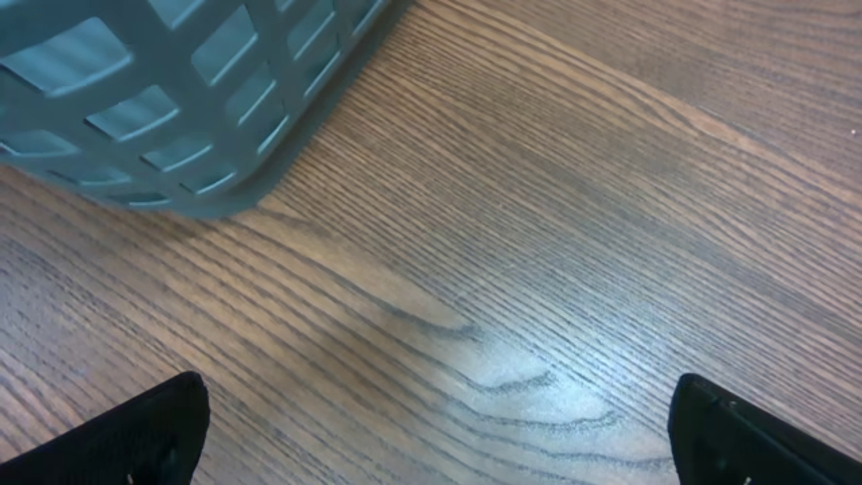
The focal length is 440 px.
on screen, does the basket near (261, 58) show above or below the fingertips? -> above
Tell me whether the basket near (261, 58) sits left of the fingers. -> yes
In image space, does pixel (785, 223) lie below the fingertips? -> no
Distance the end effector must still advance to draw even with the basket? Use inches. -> ~2.9 inches
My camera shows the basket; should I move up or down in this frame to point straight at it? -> up
